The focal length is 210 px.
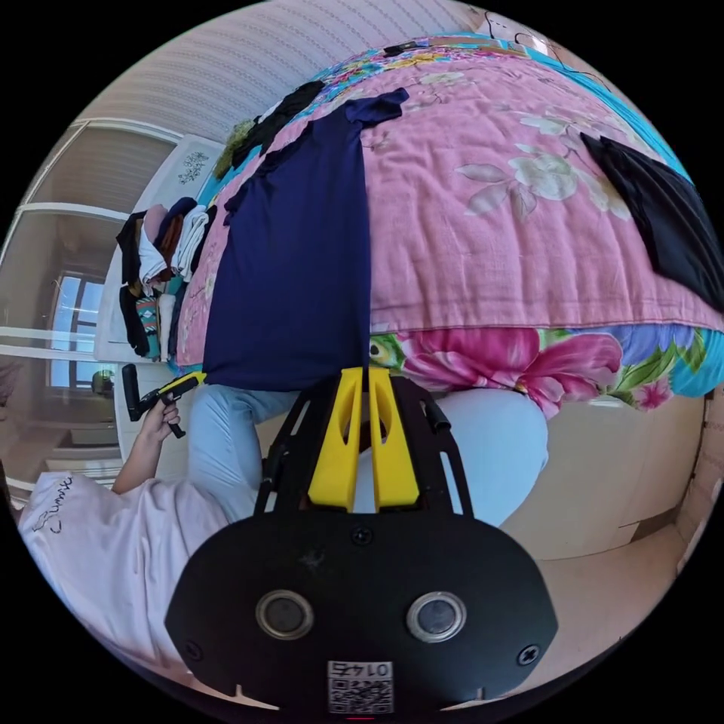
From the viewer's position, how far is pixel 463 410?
0.19m

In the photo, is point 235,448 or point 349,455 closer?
point 349,455

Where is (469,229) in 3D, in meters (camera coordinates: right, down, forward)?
(0.101, -0.133, 0.160)

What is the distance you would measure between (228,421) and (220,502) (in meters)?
0.21

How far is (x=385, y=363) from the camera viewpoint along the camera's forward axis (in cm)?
24.2

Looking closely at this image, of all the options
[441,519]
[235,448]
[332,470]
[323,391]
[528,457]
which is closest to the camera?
[441,519]

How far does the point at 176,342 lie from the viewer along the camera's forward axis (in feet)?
2.45

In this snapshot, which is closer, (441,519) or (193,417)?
(441,519)

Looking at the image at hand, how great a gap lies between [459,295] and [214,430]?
55.1 cm

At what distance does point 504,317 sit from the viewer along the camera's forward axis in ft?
0.52

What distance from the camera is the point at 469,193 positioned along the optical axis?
15.7cm

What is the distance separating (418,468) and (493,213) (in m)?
0.23

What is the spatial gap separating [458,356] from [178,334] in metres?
1.06

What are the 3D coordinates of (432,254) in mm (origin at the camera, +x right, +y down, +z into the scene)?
(67, -112, 181)

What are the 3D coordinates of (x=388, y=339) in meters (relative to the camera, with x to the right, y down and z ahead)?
(0.028, -0.033, 0.228)

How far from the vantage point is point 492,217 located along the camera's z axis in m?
0.15

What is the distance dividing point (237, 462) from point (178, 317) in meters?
0.81

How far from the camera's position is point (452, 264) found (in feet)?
0.57

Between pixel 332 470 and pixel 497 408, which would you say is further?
pixel 497 408

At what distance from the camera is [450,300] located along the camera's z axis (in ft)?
0.59

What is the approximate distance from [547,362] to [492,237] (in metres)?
0.13

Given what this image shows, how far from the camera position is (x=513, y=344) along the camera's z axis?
16.3 cm

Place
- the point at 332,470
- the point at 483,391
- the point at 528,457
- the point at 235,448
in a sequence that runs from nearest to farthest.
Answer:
the point at 332,470, the point at 528,457, the point at 483,391, the point at 235,448
